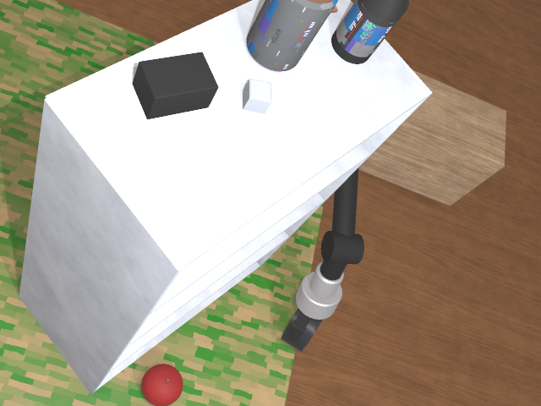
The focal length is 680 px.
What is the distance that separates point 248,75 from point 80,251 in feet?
1.012

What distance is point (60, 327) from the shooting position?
1.144 metres

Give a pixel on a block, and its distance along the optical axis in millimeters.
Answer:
(257,96), 766 millimeters

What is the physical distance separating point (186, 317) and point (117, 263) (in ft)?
1.919

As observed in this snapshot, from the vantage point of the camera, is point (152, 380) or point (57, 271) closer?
point (57, 271)

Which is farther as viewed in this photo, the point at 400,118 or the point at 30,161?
the point at 30,161

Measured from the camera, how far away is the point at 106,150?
0.699m

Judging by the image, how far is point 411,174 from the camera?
8.561 feet

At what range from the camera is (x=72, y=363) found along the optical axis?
121.3cm

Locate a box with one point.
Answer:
(174, 85)

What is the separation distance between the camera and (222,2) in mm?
2779

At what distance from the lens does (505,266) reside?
8.892ft

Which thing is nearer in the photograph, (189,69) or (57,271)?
(189,69)

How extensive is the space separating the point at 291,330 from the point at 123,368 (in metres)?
0.321

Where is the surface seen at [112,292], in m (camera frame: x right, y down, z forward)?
(-0.198, 0.112, 0.849)

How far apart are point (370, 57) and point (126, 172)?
1.240ft

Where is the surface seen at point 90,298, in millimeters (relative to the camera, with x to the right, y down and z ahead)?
(-248, 131, 930)

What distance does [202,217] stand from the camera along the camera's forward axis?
706mm

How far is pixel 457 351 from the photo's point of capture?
2.461 metres
